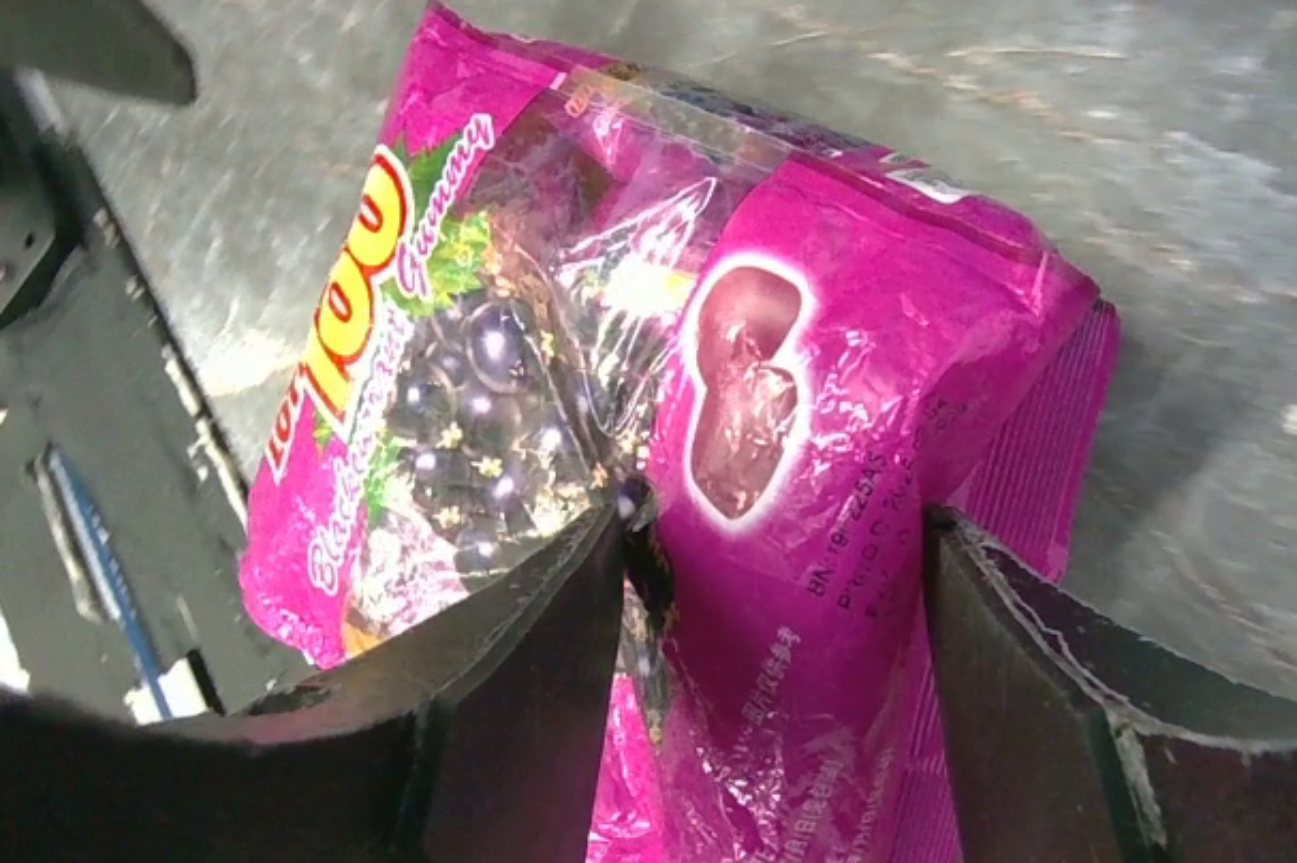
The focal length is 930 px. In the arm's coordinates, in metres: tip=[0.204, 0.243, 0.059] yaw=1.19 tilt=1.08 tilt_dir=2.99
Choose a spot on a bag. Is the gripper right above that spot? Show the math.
Bag: at (821, 377)
Spot straight below the gripper: (771, 525)
Error right in the picture ~ 0.017 m
Error up in the picture ~ 0.019 m
Picture right, in the arm's axes = (cos(yaw), sin(yaw)) = (cos(1.19), sin(1.19)) = (0.372, 0.928)
Picture up, in the arm's axes = (-sin(yaw), cos(yaw)) = (-0.928, 0.372)
Move = error right * picture right + error up * picture up = 0.017 * (0.372, 0.928) + 0.019 * (-0.928, 0.372) = (-0.011, 0.023) m
Goal = tip + move = (0.204, 0.243) + (-0.011, 0.023) = (0.193, 0.266) m
Distance to move = sqrt((-0.011)**2 + 0.023**2) = 0.025 m
Lined up (within 0.02 m)? 0.025 >= 0.02, so no
